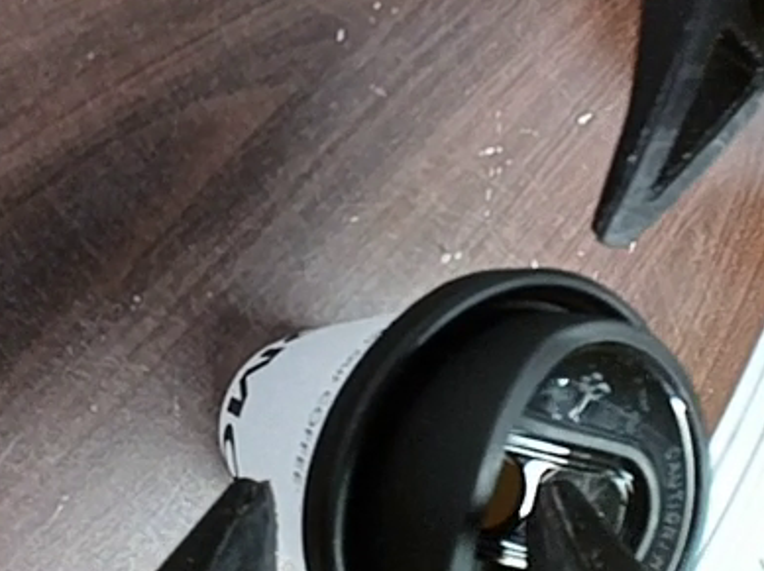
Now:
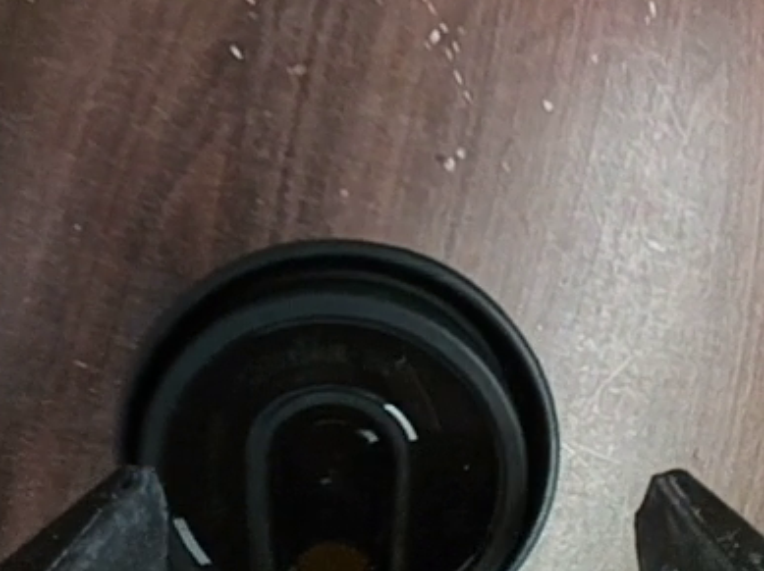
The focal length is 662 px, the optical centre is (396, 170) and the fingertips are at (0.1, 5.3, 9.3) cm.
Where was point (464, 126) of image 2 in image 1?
[472, 236]
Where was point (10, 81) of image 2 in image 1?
out of view
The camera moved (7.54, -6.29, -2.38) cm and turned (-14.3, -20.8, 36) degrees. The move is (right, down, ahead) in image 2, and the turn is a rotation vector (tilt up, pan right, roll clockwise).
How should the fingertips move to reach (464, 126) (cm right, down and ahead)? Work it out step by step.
Match in image 1: (472, 236)
Lens distortion: small
Without the rotation = (472, 236) rotated by (14.3, 20.8, -36) degrees = (700, -70)
Parallax in x = 700 - 464 = 236 px
Pixels from centre = 700 - 396 = 304 px
Depth = (focal length × move right - pixels from centre × move ahead) / parallax = (662 × 7.54 - 304 × (-2.38)) / 236 = (4991.48 - (-723.52)) / 236 = 5715 / 236 = 24.2 cm
Right of the camera = (x - centre x) × depth / focal length = (464 - 396) × 24.2 / 662 = 2.5 cm
Down from the camera = (y - centre y) × depth / focal length = (126 - 170) × 24.2 / 662 = -1.6 cm
From the fingertips = (right, down, depth) - fingertips = (2.5, -1.6, 24.2) - (0.1, 5.3, 9.3) = (2.4, -6.9, 14.9) cm
Between the fingers? no
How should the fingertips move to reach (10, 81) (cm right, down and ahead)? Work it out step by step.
Match in image 1: out of view, so can't triangulate
Estimated depth ≈ 23.7 cm
Right of the camera ≈ -15.7 cm
Down from the camera ≈ -3.6 cm
From the fingertips = (right, down, depth) - fingertips = (-15.7, -3.6, 23.7) - (0.1, 5.3, 9.3) = (-15.8, -8.9, 14.4) cm
Between the fingers? no
